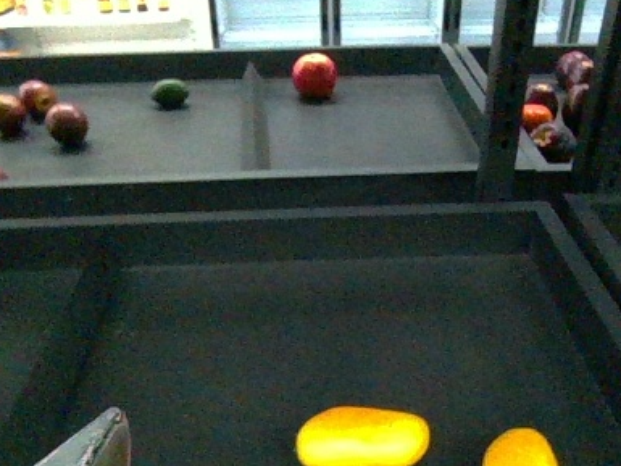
The point at [65, 133] or the point at [581, 162], which one's closer?
The point at [581, 162].
The point at [600, 287] or the point at [437, 45], which one's closer?
The point at [600, 287].
i need the depth for the point at [565, 341]
73.3 centimeters.
How long would a straight line from the point at [528, 13] to the point at [65, 133] be?
92.5 centimeters.
From this vantage point, how far off is the point at [520, 329]?
75.5 centimeters.
What's the camera depth reading for the point at [528, 13]?
78.1 centimeters.
